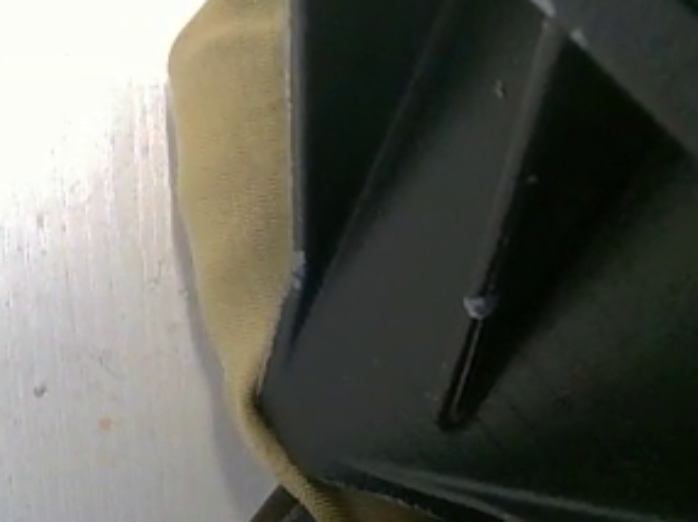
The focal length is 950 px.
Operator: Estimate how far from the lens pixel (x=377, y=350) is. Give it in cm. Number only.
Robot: 9
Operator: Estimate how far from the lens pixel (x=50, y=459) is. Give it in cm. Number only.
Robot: 13
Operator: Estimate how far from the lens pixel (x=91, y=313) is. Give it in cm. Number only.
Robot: 14
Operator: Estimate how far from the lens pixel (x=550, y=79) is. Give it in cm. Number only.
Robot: 6
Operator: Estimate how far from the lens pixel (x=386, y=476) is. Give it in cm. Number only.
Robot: 10
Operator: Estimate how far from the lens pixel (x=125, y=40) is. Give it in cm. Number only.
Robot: 14
